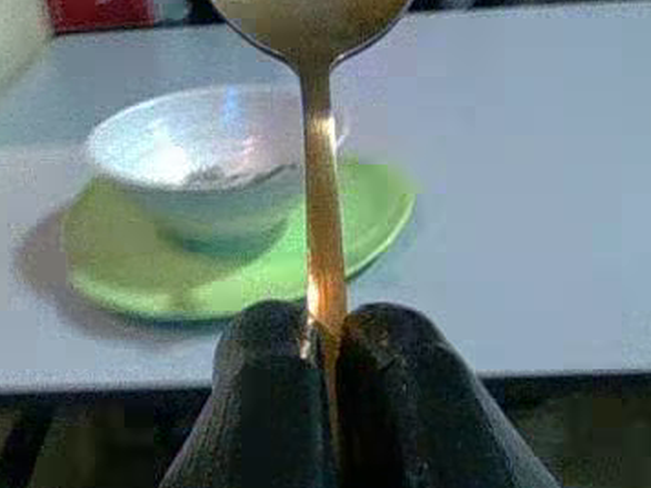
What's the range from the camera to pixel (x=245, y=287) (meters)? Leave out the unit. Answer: 0.378
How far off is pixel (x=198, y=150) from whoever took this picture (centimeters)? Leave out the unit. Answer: 46.6
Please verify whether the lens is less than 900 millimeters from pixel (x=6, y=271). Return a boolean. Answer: True
